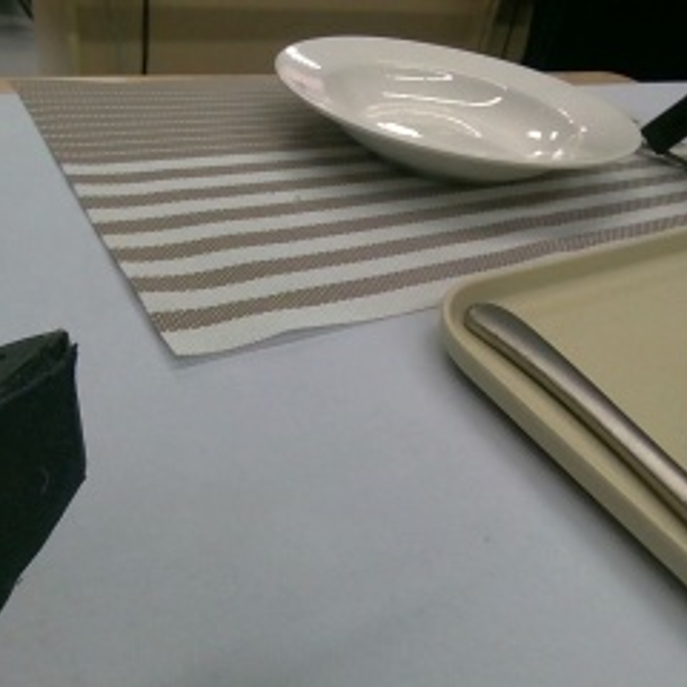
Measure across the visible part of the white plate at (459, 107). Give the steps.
Real span ≈ 19.2 cm
Edges: (278, 74), (630, 153)
Apparent span = sqrt((630 - 278)^2 + (153 - 74)^2) = 361 px
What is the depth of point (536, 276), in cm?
25.5
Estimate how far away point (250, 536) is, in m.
0.153
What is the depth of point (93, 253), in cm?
23.9
